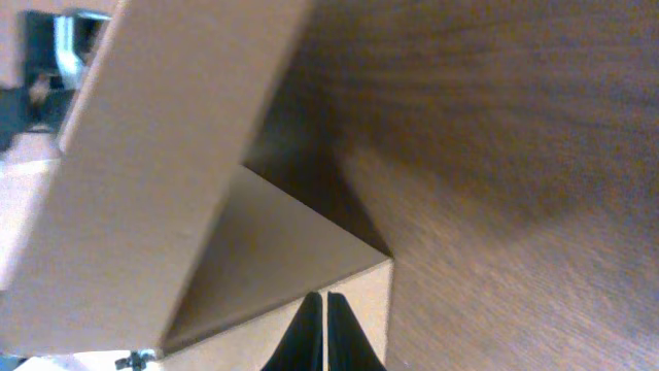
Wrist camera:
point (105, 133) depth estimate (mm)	70
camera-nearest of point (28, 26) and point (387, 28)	point (387, 28)
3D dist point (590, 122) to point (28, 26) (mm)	441
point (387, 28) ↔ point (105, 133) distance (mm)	105
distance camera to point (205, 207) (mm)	91
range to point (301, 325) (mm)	71
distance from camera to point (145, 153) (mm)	77
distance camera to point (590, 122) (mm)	82
